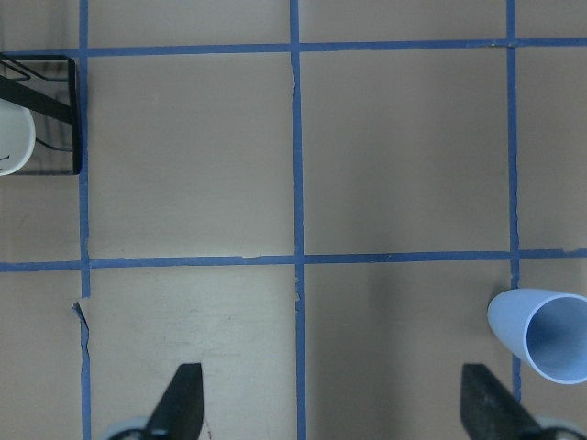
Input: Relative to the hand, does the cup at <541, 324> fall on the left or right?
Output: right
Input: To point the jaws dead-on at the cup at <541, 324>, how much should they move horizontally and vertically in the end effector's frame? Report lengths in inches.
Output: 10.1 to the right, 3.5 down
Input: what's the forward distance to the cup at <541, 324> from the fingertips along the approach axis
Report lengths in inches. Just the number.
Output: 11.7
